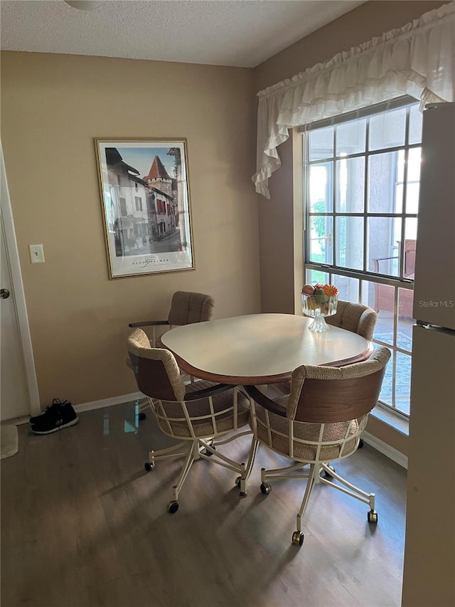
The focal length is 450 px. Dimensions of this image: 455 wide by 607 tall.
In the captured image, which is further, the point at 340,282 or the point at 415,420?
the point at 340,282

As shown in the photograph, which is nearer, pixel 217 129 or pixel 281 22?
pixel 281 22

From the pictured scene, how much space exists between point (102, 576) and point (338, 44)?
2959 millimetres

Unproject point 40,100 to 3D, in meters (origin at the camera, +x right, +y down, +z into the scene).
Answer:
(-1.23, -1.33, 2.96)

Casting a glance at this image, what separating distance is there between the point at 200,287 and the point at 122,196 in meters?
0.94

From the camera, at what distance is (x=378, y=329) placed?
9.12ft

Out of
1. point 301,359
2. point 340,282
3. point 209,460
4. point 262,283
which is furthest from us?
point 262,283

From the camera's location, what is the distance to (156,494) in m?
2.43

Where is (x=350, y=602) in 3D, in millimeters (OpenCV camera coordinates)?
(472, 1149, 1733)

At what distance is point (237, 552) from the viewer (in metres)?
2.01

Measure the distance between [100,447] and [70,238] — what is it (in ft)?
4.76

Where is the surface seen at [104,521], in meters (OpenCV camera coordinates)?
(-0.61, 1.08, 2.24)

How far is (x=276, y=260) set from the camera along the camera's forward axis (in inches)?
141

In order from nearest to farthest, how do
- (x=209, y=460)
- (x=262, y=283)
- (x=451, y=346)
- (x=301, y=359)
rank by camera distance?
(x=451, y=346) < (x=301, y=359) < (x=209, y=460) < (x=262, y=283)

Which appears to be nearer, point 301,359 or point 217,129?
point 301,359

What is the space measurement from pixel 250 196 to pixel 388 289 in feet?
5.03

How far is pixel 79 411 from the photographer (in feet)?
11.2

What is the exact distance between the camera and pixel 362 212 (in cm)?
277

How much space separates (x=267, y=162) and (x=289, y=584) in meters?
2.66

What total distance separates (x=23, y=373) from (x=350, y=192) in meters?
2.59

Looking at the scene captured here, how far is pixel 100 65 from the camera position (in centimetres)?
307

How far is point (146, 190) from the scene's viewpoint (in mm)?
3354

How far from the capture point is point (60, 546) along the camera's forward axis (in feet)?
6.86
